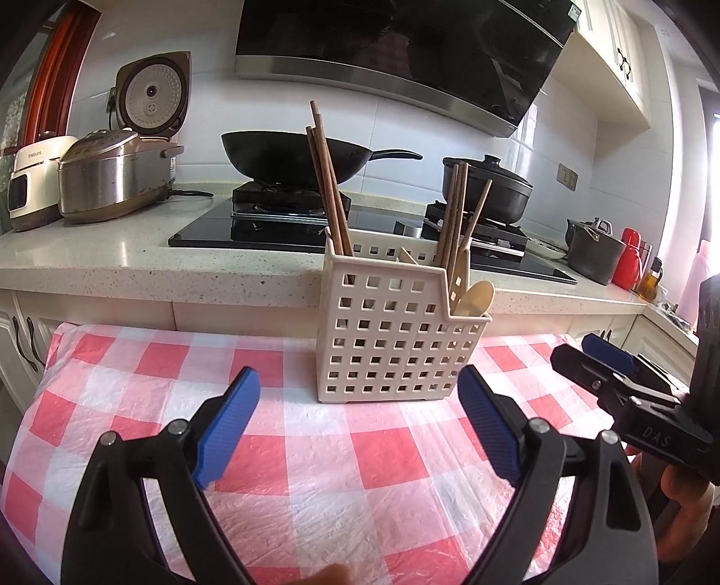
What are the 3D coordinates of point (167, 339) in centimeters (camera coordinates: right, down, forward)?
(-23.2, 5.2, 27.5)

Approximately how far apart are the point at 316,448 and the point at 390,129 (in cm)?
87.0

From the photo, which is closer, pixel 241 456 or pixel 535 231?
pixel 241 456

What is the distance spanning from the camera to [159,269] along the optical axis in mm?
234

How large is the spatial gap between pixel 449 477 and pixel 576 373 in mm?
136

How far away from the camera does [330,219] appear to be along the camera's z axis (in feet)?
0.70

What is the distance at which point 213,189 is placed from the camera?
2.315 ft

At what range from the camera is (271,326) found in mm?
319

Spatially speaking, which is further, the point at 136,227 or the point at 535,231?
the point at 535,231

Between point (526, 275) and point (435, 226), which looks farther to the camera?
point (435, 226)

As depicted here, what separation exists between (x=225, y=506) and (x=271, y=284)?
0.21 meters

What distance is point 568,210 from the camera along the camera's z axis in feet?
3.46

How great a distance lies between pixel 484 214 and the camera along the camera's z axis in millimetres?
567

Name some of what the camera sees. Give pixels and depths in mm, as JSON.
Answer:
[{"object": "white plastic holed basket", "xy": [396, 342], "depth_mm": 227}]

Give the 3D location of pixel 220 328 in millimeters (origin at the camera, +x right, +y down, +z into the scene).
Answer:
(-168, 38, 305)

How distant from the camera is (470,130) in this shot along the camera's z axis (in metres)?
0.80

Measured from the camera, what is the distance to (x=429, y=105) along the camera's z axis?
0.69 metres

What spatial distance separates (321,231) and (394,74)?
549 mm
